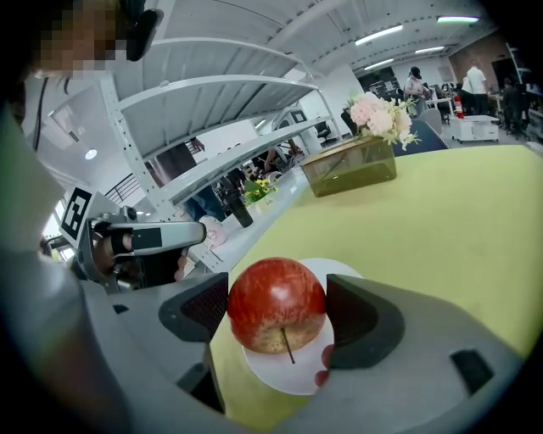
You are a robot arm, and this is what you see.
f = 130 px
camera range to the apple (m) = 0.062
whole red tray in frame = no
